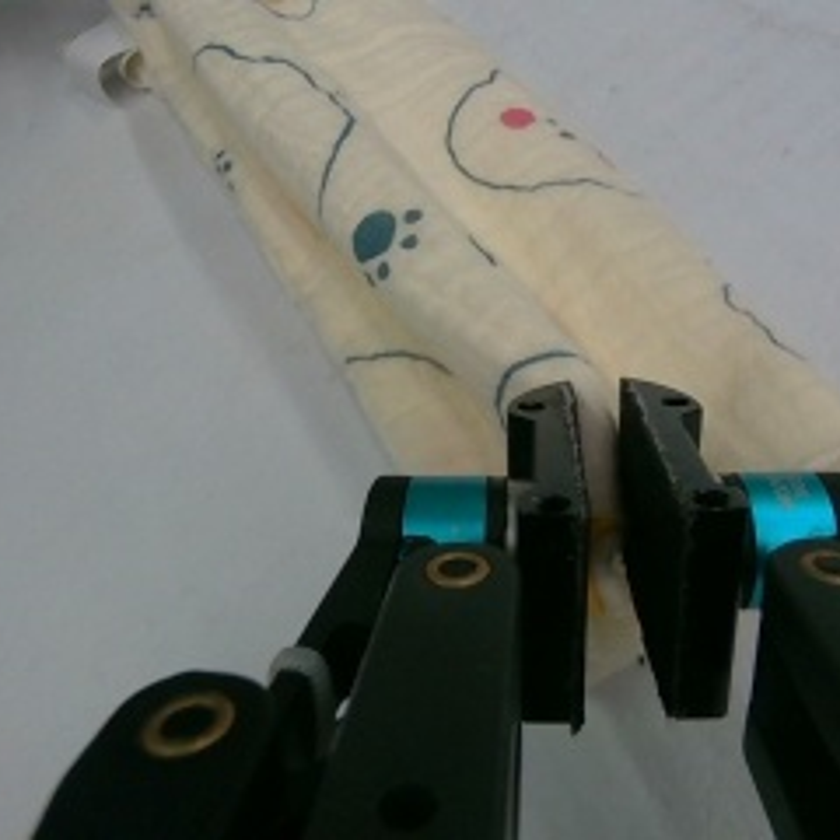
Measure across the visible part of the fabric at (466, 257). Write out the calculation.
Real span: about 7.5 cm
Edge pixels: (346, 374), (586, 143)
Span in the image = sqrt((586 - 346)^2 + (374 - 143)^2) = 333 px
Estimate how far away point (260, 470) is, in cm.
15.8
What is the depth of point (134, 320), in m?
0.19
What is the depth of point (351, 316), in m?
0.17
